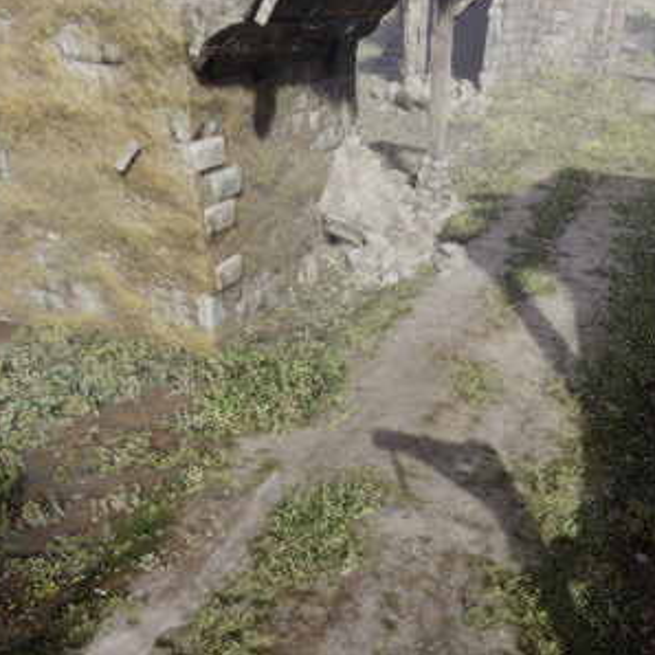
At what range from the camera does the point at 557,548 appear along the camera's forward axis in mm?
6952

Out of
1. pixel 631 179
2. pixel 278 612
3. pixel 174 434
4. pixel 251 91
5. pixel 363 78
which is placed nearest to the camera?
pixel 278 612

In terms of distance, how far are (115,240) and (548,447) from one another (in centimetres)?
678

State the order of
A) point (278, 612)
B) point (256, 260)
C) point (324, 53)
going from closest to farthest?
point (278, 612), point (256, 260), point (324, 53)

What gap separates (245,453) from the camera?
344 inches

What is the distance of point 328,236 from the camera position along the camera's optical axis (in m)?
14.5

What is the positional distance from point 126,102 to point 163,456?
15.0 ft

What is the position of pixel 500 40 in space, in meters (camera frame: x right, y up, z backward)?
(6.31, 10.03, -25.76)

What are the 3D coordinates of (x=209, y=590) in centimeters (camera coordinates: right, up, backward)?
(-108, -250, -662)

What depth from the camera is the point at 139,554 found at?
7.30 metres

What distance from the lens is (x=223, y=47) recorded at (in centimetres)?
949

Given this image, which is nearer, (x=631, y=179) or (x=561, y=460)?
(x=561, y=460)

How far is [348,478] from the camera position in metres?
8.12

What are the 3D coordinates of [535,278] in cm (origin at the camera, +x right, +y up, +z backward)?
(394, 89, -1296)

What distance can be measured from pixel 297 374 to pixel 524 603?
14.4ft

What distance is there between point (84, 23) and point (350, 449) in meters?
6.19

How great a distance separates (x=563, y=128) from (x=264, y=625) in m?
19.4

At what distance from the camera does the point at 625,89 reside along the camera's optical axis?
26546 millimetres

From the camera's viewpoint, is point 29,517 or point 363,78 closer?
point 29,517

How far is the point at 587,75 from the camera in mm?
28963

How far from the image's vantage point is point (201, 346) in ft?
36.2

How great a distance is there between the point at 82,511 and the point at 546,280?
8.35 metres

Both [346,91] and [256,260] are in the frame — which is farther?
[346,91]
